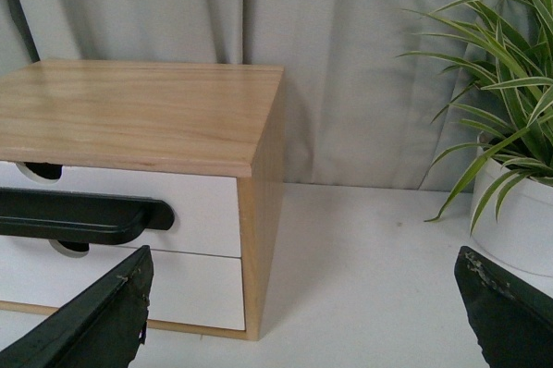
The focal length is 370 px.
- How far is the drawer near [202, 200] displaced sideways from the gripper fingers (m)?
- Approximately 0.057 metres to the left.
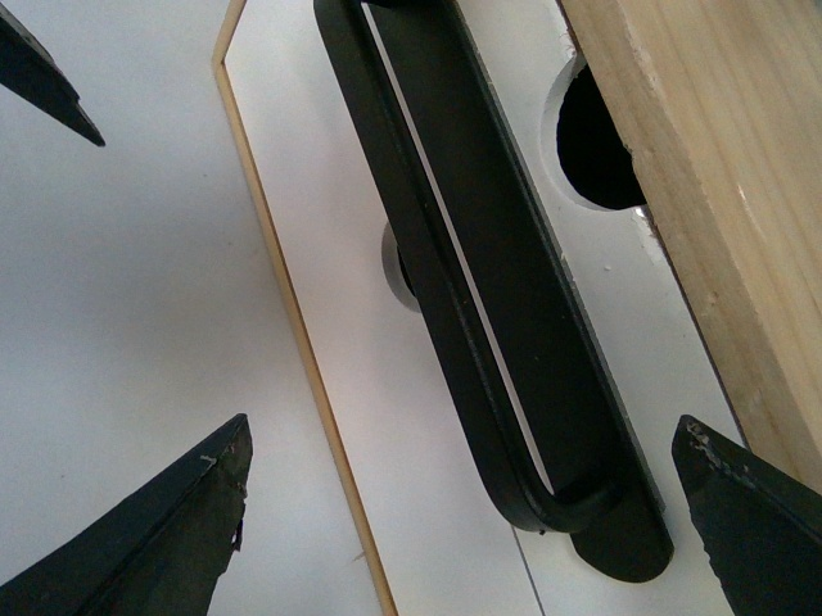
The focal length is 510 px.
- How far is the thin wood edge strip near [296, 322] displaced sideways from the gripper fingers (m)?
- Approximately 0.069 metres to the left.
